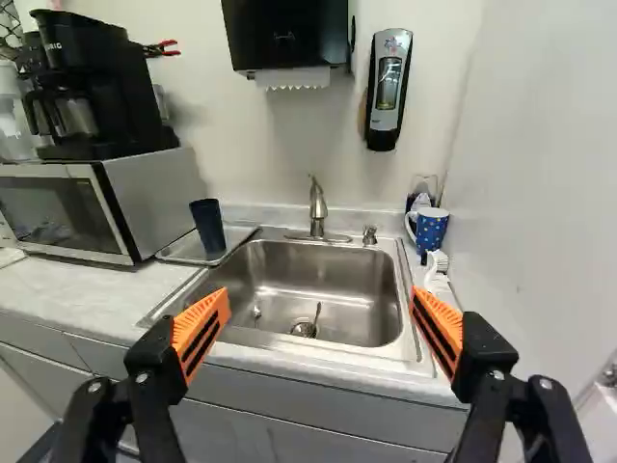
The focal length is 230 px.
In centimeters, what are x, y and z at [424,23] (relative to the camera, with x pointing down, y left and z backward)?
(-60.5, -29.3, -62.3)

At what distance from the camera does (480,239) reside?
485mm

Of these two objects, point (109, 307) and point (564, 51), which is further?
point (109, 307)

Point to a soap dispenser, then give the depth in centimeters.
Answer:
[388,89], 63.4 centimeters

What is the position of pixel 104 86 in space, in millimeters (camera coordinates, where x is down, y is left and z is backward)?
(-419, 570, -599)

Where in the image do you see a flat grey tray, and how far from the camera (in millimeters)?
(238, 236), 882 millimeters

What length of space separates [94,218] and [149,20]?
69.2 centimetres

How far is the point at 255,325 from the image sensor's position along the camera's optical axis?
0.786 meters

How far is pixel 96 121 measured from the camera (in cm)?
65.3

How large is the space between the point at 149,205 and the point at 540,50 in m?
0.945

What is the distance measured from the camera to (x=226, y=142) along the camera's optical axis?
89.5 cm

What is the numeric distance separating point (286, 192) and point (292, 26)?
0.522 metres

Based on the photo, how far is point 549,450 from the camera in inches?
3.08

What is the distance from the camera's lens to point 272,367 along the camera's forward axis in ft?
1.447

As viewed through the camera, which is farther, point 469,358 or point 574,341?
point 574,341

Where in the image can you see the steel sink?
(371,290)

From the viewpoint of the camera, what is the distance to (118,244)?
2.105 ft

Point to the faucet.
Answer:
(318, 206)

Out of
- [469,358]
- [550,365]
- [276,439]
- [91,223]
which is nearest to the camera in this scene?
[469,358]

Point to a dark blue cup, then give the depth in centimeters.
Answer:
(209, 227), 74.3 centimeters

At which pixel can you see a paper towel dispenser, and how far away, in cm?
[286, 33], 50.9 cm

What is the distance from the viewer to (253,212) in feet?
3.214

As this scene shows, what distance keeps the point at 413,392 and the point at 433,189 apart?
610 millimetres
